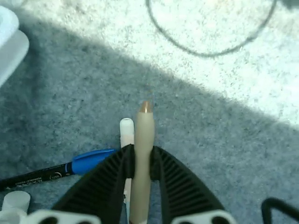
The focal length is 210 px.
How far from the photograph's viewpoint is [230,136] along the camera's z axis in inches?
7.03

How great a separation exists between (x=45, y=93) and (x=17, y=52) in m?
0.034

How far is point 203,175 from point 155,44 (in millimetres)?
120

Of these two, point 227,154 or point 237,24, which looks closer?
point 237,24

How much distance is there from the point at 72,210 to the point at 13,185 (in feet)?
0.454

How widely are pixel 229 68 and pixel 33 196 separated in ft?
0.668

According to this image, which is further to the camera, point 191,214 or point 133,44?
point 133,44

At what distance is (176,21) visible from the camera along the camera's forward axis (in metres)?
0.154

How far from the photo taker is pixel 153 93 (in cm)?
16.8

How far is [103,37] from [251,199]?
0.626 ft

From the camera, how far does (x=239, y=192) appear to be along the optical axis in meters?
0.193

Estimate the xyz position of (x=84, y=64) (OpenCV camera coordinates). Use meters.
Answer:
(-0.054, -0.037, 0.162)

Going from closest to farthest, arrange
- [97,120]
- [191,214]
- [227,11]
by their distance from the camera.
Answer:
1. [191,214]
2. [227,11]
3. [97,120]

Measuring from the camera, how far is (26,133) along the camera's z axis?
176 mm

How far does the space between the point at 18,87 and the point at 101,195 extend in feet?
0.417

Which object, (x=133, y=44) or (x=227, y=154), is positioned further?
(x=227, y=154)

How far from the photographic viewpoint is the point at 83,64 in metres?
0.162

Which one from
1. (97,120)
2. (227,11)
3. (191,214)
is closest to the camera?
(191,214)

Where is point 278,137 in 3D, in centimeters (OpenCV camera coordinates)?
(10.5, 2.2, 17.9)

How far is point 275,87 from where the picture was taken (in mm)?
167

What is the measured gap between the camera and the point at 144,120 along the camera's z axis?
0.124 meters

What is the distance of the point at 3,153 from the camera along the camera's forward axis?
0.181 m

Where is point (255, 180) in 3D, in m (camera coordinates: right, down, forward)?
(0.091, 0.061, 0.190)
